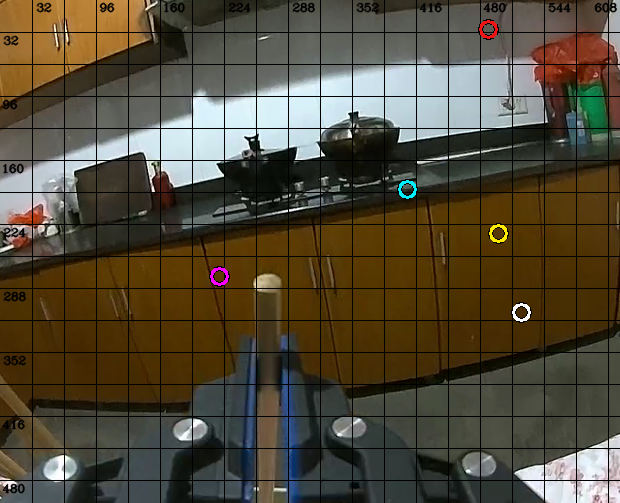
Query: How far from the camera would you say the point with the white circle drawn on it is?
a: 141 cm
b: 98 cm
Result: a
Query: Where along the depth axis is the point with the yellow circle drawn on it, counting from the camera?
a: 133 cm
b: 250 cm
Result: a
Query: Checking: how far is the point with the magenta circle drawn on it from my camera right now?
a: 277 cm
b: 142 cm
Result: b
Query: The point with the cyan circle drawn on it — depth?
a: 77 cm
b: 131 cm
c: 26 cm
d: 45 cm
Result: b
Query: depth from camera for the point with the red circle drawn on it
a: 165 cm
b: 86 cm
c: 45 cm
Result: a
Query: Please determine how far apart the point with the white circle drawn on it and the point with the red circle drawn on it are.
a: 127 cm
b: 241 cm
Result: a
